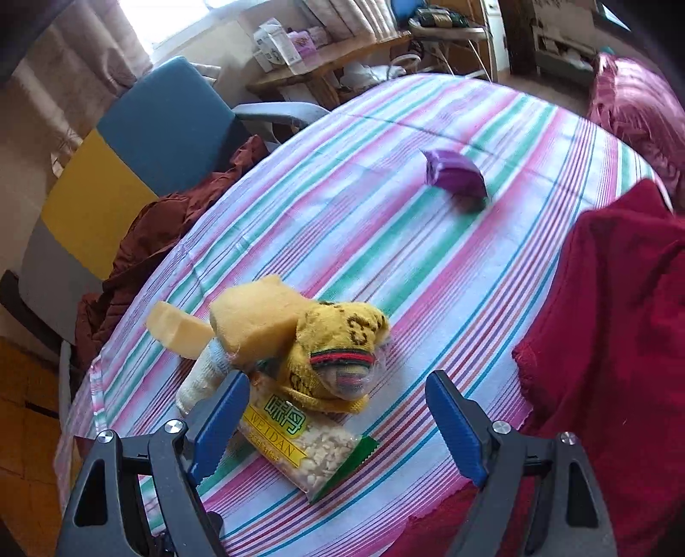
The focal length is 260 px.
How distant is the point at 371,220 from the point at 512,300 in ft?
0.469

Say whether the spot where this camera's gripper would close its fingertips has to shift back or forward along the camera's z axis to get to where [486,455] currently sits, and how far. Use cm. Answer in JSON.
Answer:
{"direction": "back", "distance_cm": 7.0}

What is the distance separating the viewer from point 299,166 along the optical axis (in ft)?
1.076

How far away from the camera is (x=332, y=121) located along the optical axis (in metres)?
0.363

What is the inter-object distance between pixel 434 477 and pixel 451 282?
5.36 inches

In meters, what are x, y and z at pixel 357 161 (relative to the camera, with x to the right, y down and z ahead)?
(0.025, -0.166, 0.287)

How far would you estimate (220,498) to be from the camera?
166mm

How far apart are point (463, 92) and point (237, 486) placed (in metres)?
0.589

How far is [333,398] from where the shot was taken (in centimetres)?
14.6

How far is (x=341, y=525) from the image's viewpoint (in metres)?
0.130

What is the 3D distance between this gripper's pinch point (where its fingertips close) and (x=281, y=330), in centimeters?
6.0

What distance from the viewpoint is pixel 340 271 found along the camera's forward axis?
225 mm

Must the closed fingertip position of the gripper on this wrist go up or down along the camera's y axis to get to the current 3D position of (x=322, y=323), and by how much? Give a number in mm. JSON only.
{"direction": "up", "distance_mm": 23}

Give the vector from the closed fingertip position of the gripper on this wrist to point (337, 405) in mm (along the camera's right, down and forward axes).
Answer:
(0, 26, 18)

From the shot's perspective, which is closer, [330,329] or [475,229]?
[330,329]

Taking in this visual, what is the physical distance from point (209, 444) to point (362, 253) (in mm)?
189

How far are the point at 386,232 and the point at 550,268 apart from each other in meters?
0.145

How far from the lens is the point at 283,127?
1.060 meters

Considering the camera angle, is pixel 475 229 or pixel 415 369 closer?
pixel 415 369

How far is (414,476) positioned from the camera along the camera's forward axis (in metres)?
0.132

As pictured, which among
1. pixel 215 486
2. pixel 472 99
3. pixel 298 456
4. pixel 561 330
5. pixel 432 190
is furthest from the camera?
pixel 472 99

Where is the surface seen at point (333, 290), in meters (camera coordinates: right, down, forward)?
(-0.003, -0.007, 0.219)

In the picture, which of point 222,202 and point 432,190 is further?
point 222,202

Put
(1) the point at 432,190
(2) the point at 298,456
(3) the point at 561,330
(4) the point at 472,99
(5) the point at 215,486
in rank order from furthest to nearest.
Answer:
(4) the point at 472,99
(1) the point at 432,190
(5) the point at 215,486
(2) the point at 298,456
(3) the point at 561,330

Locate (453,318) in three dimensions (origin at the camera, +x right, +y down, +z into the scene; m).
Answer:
(0.081, 0.014, 0.170)

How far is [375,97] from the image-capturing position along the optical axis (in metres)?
0.362

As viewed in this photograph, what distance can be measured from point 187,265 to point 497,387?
0.378m
